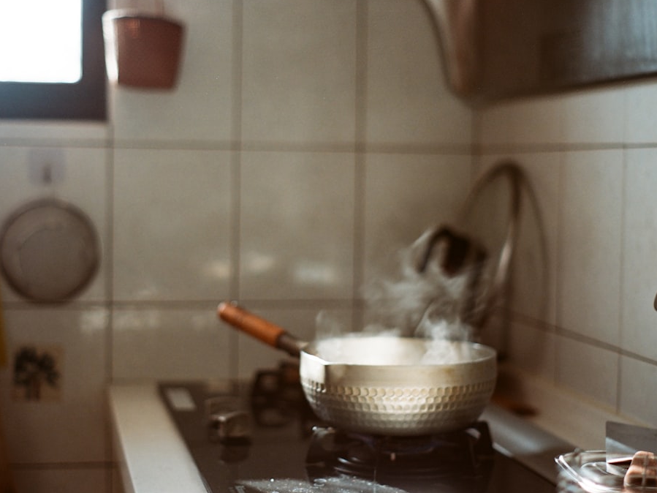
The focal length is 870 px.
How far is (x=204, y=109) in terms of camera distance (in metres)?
1.70

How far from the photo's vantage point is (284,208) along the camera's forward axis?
1742 millimetres

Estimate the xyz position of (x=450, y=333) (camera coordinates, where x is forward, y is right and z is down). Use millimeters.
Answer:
(1468, 205, 147)

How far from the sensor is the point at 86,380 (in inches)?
65.9

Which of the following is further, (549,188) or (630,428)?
(549,188)

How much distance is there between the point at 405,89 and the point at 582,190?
508mm

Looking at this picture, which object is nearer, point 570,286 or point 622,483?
point 622,483

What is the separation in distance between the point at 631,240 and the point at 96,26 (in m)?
1.06

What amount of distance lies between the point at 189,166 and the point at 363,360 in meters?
0.62

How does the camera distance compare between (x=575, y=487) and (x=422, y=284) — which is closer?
(x=575, y=487)

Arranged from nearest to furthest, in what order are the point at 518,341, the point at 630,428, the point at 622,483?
the point at 622,483 < the point at 630,428 < the point at 518,341

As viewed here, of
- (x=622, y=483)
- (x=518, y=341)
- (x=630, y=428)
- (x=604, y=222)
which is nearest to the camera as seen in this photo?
(x=622, y=483)

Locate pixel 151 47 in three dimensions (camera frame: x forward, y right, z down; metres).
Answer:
(1.56, -0.32, -0.36)

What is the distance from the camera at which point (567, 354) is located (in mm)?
1466

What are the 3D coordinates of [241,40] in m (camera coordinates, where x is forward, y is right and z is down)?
(1.71, -0.17, -0.41)

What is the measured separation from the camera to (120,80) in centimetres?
159

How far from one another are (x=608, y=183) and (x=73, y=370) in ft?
3.39

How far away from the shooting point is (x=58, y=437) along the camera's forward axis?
167cm

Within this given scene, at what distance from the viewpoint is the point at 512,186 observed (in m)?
1.60

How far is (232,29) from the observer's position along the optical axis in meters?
1.70

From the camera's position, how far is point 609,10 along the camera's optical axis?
1176mm

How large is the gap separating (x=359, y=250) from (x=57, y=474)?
0.73m

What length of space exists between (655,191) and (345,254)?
0.71m
